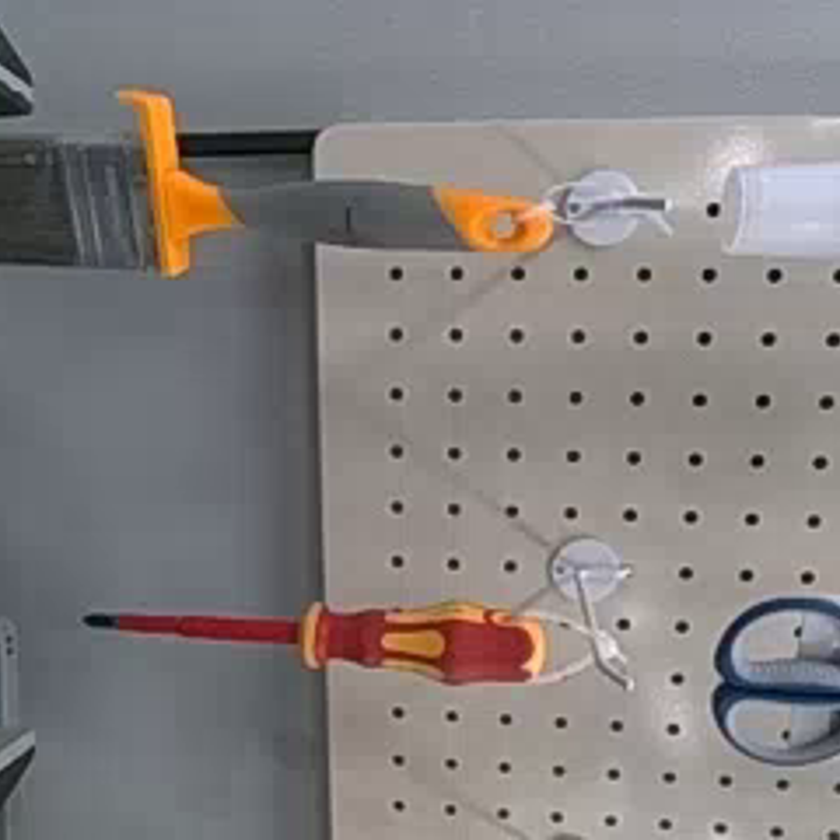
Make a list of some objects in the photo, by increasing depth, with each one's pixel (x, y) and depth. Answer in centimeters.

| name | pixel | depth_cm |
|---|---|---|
| red yellow screwdriver | [446, 642] | 30.4 |
| white hook | [600, 208] | 33.9 |

